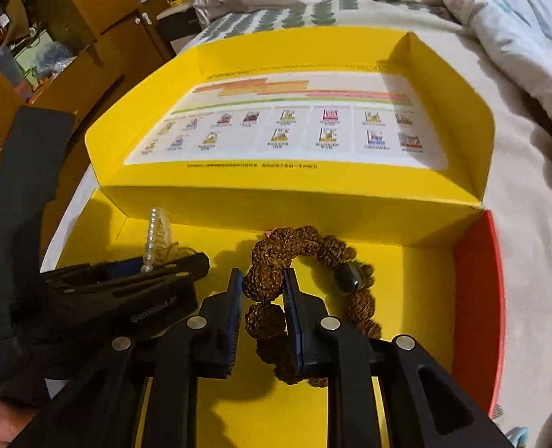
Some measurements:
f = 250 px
Prompt: Give the depth of the surface at <145, 41> relative to the camera. In cm, please.
Response: about 97.0 cm

Prompt: Please tell me the depth of the surface at <150, 29> as seen from the camera. In cm, please.
Response: about 95.3 cm

Prompt: Work out how far the surface at <290, 41> is from the surface at <313, 411>. In cm, please.
Response: about 39.4 cm

Prompt: Is it more than 30 cm from the camera to the surface at <313, 411>? Return a boolean.
Response: false

Prompt: camera to the surface at <223, 211> distance pls
In cm, please.
Response: about 18.2 cm

Prompt: Between the surface at <342, 170> and the surface at <290, 41>, which is further from where the shot was taken?
Response: the surface at <290, 41>

Prompt: Depth of the surface at <357, 310> from the viewer (cm)?
Response: about 12.9 cm

